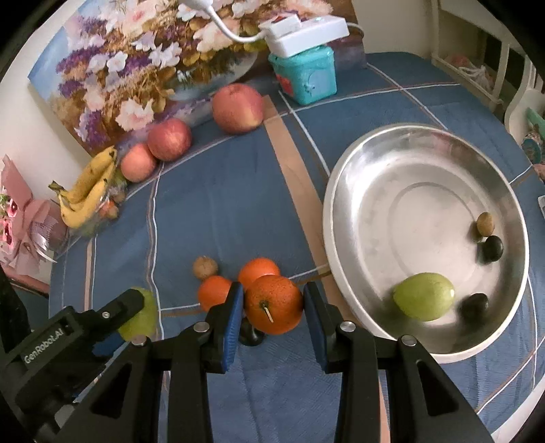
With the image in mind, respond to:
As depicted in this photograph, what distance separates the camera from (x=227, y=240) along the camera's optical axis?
221 millimetres

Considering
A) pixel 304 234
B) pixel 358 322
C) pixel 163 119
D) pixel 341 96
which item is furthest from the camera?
pixel 163 119

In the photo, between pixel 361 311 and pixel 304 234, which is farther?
pixel 304 234

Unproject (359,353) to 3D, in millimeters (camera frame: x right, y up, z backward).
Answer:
(31, -42, -61)

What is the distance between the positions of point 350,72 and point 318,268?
0.36m

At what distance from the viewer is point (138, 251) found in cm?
26.4

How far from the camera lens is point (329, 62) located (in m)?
0.21

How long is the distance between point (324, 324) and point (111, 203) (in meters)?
0.41

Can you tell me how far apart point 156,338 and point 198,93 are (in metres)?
0.38

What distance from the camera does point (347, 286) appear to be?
0.461 feet

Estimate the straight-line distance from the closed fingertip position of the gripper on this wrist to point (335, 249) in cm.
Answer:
5.9

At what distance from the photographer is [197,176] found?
27.3 cm

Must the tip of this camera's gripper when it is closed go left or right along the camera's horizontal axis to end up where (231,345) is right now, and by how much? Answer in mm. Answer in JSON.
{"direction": "left", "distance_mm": 18}

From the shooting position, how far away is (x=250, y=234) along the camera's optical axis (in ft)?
0.70

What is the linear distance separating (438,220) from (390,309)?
0.10 metres

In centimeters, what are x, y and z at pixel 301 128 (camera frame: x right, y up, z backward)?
(3.9, 13.8, -24.7)

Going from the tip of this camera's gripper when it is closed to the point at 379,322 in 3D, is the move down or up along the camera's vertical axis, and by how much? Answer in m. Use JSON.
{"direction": "down", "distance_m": 0.028}

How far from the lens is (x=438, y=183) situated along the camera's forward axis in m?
0.17

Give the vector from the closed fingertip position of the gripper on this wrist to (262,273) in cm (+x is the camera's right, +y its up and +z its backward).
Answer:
(-0.9, 0.5, -3.8)

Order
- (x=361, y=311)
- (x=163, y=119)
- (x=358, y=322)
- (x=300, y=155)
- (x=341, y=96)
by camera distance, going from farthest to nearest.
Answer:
(x=163, y=119)
(x=341, y=96)
(x=300, y=155)
(x=358, y=322)
(x=361, y=311)

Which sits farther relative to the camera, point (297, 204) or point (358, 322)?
point (297, 204)

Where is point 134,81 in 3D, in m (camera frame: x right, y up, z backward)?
(-0.236, 0.262, -0.228)

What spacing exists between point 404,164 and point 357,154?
0.07 m

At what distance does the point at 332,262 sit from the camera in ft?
0.49

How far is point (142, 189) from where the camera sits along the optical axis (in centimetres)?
31.7

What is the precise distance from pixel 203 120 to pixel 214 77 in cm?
8.7
